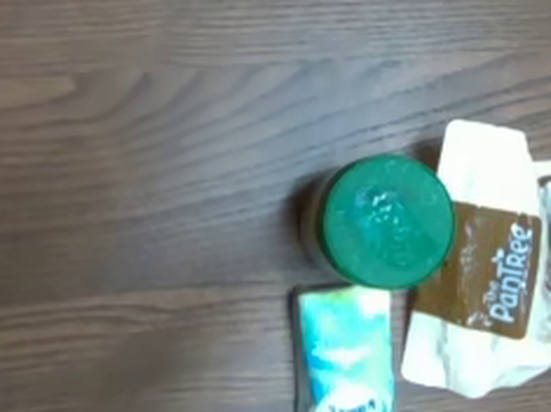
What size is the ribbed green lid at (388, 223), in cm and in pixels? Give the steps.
Actual size ≈ 6.3 cm
Opposite edges: (388, 155), (388, 286)
Apparent size = 286 − 155 = 131 px
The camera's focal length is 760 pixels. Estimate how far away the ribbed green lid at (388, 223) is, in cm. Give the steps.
Depth = focal length × actual size / apparent size = 760 × 6.3 / 131 = 36.5 cm
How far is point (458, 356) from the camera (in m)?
0.437
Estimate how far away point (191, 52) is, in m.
0.442
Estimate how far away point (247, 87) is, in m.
0.447
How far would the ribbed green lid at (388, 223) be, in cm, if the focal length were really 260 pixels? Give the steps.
Depth = focal length × actual size / apparent size = 260 × 6.3 / 131 = 12.5 cm
